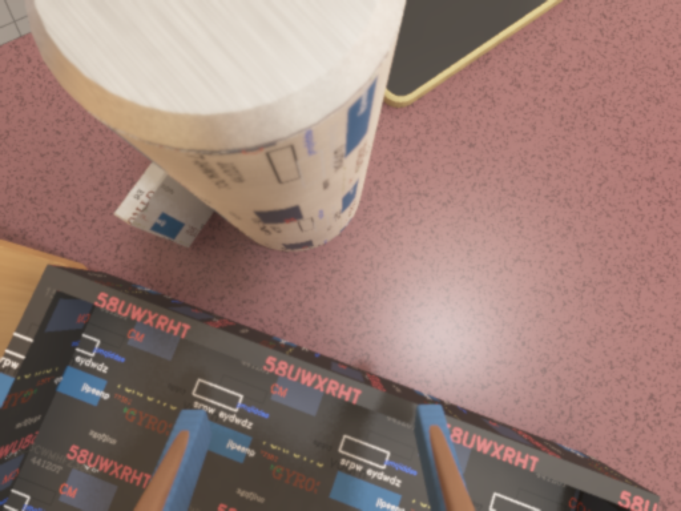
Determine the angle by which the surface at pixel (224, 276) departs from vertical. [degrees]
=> ~90°
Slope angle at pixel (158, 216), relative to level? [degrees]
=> ~90°
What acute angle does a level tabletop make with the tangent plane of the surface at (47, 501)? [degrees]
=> ~0°
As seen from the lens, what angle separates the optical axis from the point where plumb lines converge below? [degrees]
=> ~8°
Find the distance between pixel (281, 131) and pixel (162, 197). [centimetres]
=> ~9 centimetres
